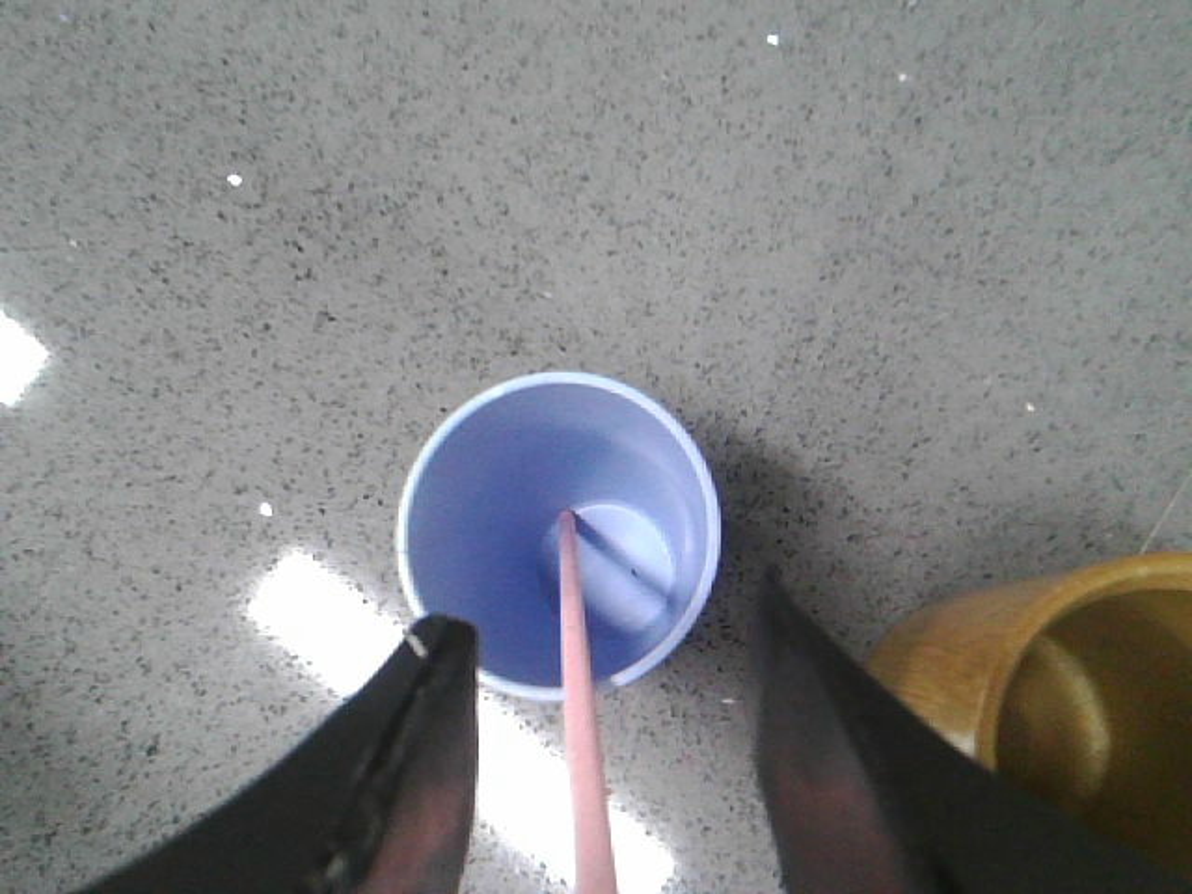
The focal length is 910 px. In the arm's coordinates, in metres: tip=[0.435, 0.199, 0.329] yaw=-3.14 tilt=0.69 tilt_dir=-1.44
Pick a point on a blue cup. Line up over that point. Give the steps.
Blue cup: at (552, 442)
Going straight down, the gripper lands at: (675, 711)
Error right in the picture ≈ -0.029 m
Error up in the picture ≈ 0.073 m
Picture right, in the arm's axes = (cos(yaw), sin(yaw)) = (cos(-3.14), sin(-3.14)) = (-1.000, -0.002)
Picture up, in the arm's axes = (-sin(yaw), cos(yaw)) = (0.002, -1.000)
Move = error right · picture right + error up · picture up = -0.029 · (-1.000, -0.002) + 0.073 · (0.002, -1.000) = (0.029, -0.073) m
Target = tip + move = (0.435, 0.199) + (0.029, -0.073) = (0.464, 0.126) m
Length of the move = √(0.029² + (-0.073)²) = 0.079 m
Lined up before moving (within 0.02 m)? 0.079 ≥ 0.02, so no
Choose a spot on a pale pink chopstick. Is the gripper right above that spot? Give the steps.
Pale pink chopstick: at (585, 762)
Going straight down, the gripper lands at: (675, 711)
Error right in the picture ≈ -0.010 m
Error up in the picture ≈ -0.012 m
Picture right, in the arm's axes = (cos(yaw), sin(yaw)) = (cos(-3.14), sin(-3.14)) = (-1.000, -0.002)
Picture up, in the arm's axes = (-sin(yaw), cos(yaw)) = (0.002, -1.000)
Move = error right · picture right + error up · picture up = -0.010 · (-1.000, -0.002) + (-0.012) · (0.002, -1.000) = (0.010, 0.012) m
Target = tip + move = (0.435, 0.199) + (0.010, 0.012) = (0.445, 0.211) m
Length of the move = √(0.010² + 0.012²) = 0.016 m
Lined up (within 0.02 m)? 0.016 < 0.02, so yes
